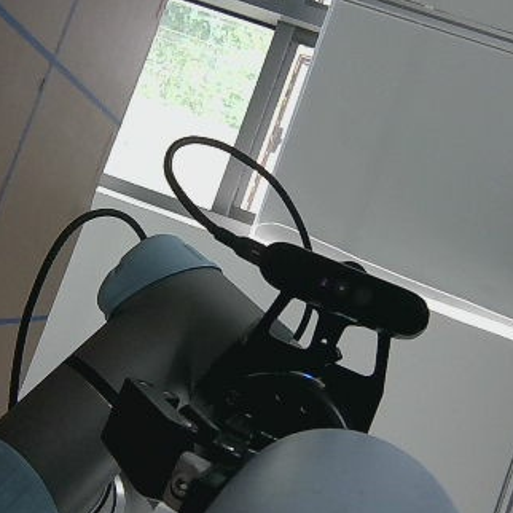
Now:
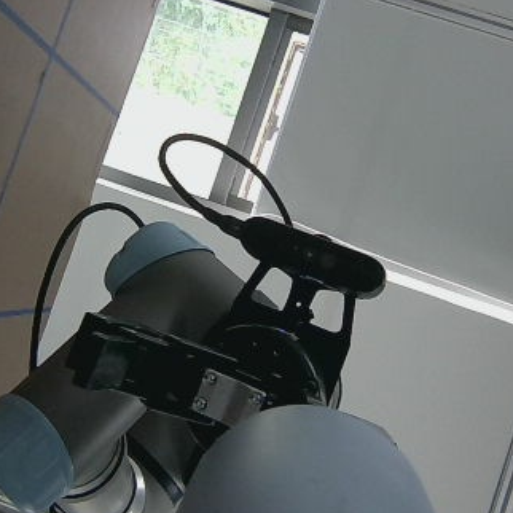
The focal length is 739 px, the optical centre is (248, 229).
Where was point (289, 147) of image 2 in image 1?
[294, 159]
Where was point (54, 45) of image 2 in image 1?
[55, 52]
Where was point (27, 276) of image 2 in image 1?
[24, 284]
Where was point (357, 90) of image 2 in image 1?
[362, 103]
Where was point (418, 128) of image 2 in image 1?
[422, 142]
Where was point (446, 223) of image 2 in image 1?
[450, 239]
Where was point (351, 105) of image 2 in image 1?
[355, 118]
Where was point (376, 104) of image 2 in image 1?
[381, 117]
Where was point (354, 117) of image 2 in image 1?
[358, 130]
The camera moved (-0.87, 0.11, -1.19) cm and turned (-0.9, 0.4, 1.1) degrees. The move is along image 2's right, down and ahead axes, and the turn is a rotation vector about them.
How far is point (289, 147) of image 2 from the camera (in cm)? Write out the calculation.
Same point in image 1: (294, 159)
Lens distortion: small
Corrected for the turn = (294, 159) rotated by (0.9, -0.4, -1.1) degrees = (287, 146)
Disparity in x = 287 - 289 = -2 px, too small to triangulate
Depth: about 244.8 cm
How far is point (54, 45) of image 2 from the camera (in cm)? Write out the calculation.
Same point in image 1: (55, 52)
Lens distortion: small
Corrected for the turn = (55, 52) rotated by (0.9, -0.4, -1.1) degrees = (45, 43)
Disparity in x = 45 - 54 = -9 px, too small to triangulate
Depth: about 106.3 cm
